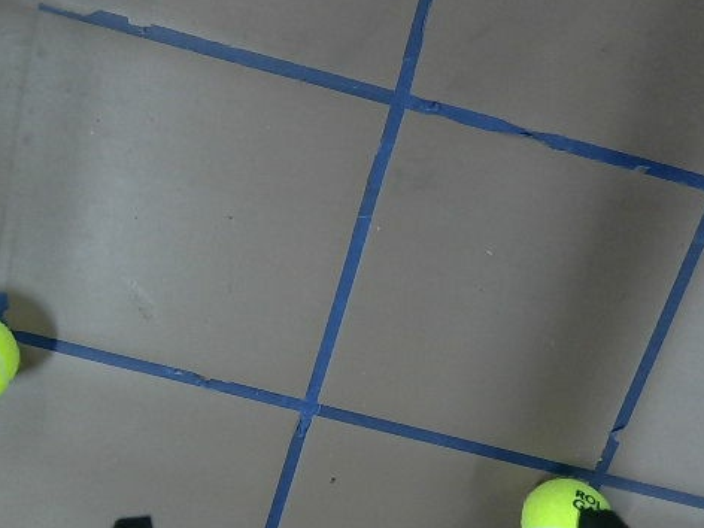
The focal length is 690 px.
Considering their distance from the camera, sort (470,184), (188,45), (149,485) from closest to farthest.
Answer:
(188,45)
(470,184)
(149,485)

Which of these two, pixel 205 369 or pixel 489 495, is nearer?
pixel 205 369

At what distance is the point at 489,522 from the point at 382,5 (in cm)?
40.9

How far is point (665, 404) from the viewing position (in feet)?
1.80

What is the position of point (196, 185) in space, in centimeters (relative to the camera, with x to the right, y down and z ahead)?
(-11.1, -5.6, 48.8)

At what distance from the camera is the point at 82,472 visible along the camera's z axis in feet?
1.77

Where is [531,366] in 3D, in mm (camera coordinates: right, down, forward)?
(137, 78, 535)

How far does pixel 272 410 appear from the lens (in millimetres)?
535

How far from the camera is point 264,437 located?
54.0cm

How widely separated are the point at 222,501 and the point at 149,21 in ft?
1.21

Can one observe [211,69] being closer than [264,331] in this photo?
Yes

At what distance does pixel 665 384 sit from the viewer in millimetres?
544

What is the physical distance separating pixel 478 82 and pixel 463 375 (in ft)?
0.71

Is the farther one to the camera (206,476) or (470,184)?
(206,476)

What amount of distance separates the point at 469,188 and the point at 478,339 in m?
0.12

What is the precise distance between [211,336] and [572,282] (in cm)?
27.2

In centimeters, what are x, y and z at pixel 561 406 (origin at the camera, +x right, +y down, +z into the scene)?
(16.3, 11.1, 54.4)

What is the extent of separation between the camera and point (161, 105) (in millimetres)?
473

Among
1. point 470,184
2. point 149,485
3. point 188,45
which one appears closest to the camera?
point 188,45

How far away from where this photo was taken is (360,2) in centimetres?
46.3

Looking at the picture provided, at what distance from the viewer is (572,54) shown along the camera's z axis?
479 mm

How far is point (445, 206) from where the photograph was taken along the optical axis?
1.643 feet

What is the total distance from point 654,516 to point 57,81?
569 mm
